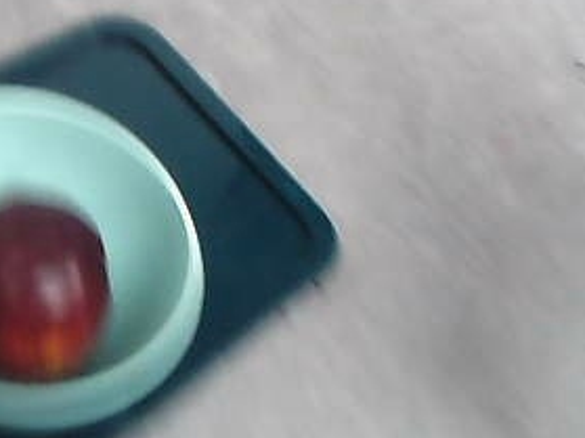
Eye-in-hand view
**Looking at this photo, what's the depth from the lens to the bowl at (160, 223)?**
36.5 cm

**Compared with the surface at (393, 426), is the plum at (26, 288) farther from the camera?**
No

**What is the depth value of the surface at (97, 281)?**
33.1 cm

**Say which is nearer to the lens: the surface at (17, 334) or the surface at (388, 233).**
The surface at (17, 334)

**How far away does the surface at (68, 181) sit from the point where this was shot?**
37.0 cm

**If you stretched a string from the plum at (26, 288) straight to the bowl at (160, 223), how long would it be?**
6.8 cm

